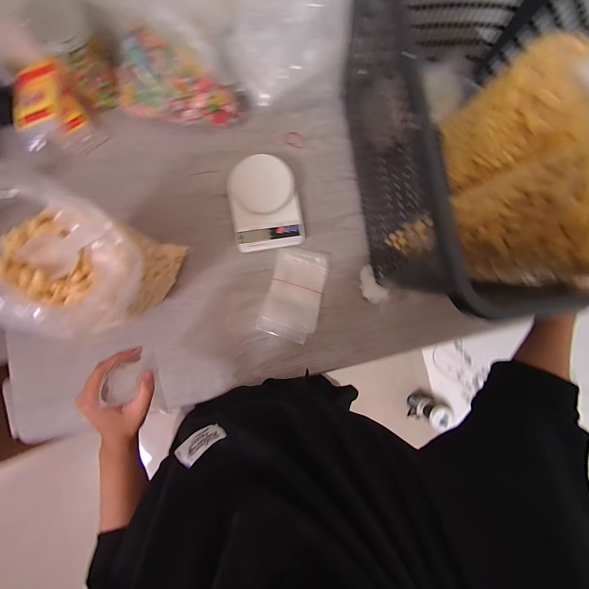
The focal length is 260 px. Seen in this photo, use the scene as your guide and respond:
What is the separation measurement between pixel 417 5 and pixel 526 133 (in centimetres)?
30.5

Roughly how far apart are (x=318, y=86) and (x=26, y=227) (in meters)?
0.554

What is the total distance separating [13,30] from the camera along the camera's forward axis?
0.477 m

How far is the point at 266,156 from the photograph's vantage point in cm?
50.4

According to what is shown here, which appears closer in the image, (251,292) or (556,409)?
(556,409)

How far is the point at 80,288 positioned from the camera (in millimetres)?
339

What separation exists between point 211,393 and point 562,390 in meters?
0.524

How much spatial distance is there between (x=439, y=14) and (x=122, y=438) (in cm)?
84.7

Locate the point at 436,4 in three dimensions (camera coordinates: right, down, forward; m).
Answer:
(0.251, -0.514, 0.461)

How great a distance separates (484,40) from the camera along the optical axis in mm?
518

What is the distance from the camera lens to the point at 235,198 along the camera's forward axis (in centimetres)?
50.7

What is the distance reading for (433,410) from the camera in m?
1.099

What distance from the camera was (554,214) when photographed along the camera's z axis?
0.256 metres

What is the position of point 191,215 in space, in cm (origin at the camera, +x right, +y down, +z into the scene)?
(-20.2, -15.4, 51.1)

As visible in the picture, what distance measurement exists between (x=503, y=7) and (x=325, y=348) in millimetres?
704

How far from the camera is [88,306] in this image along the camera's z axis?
0.932ft

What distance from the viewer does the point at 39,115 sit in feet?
1.638

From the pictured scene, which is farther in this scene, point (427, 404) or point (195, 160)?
point (427, 404)

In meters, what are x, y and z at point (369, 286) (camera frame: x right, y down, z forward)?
(0.152, -0.015, 0.526)

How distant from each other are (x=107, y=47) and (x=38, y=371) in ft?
1.910

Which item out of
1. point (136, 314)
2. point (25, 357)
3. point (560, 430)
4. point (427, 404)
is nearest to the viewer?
point (560, 430)

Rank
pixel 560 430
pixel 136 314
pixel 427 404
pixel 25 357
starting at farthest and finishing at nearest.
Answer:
pixel 427 404
pixel 25 357
pixel 136 314
pixel 560 430

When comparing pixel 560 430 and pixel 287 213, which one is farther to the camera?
pixel 287 213
